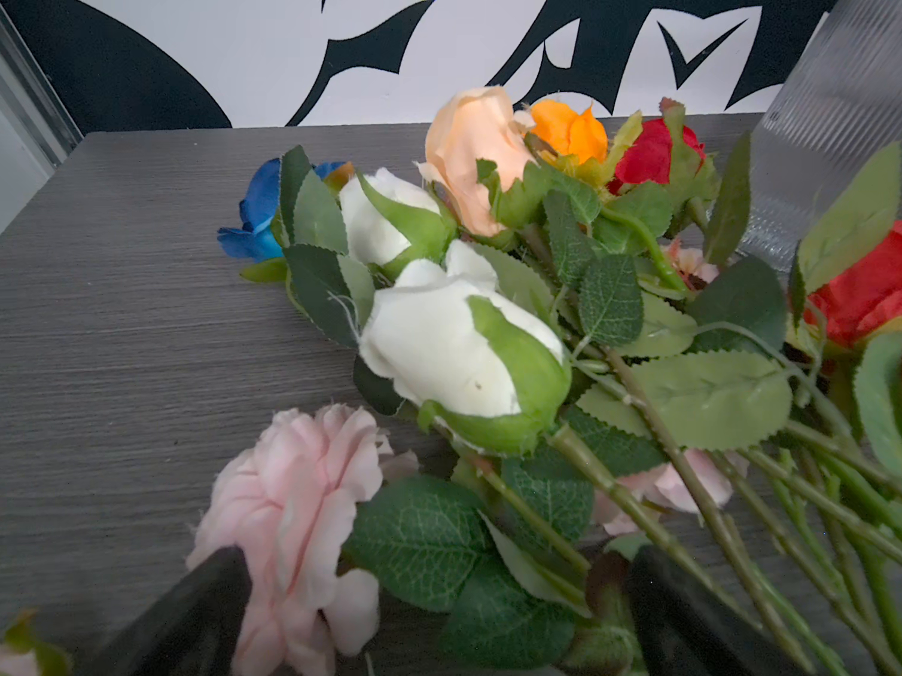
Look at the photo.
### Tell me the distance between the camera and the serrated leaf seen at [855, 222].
About 161 millimetres

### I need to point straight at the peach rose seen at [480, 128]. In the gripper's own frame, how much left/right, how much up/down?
21 millimetres to the right and 88 millimetres up

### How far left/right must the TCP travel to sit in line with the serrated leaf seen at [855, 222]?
172 millimetres to the right

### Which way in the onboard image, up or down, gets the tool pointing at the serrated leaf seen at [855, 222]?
Up

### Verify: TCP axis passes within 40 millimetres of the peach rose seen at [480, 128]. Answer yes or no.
No

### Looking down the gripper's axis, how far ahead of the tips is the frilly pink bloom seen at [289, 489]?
About 22 millimetres

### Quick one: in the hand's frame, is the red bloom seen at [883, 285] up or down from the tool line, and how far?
34 millimetres up

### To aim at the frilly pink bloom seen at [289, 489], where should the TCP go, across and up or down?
39 millimetres to the left and 3 millimetres up

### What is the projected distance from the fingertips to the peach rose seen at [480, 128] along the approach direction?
About 114 millimetres

